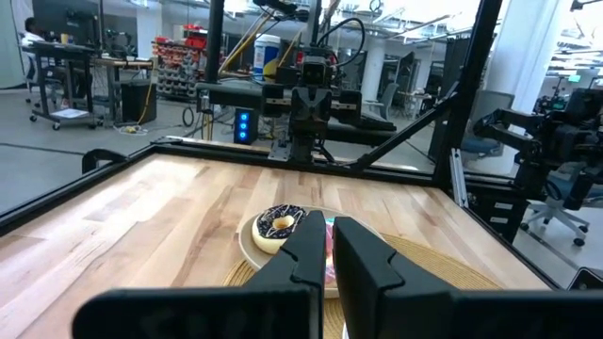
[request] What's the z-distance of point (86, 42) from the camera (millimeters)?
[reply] 3303
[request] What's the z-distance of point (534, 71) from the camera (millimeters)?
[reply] 3091
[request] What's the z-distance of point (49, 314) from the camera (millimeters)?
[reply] 317
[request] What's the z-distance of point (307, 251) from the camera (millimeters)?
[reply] 73
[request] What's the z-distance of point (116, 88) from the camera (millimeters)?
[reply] 3548
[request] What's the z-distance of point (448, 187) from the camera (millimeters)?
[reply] 891
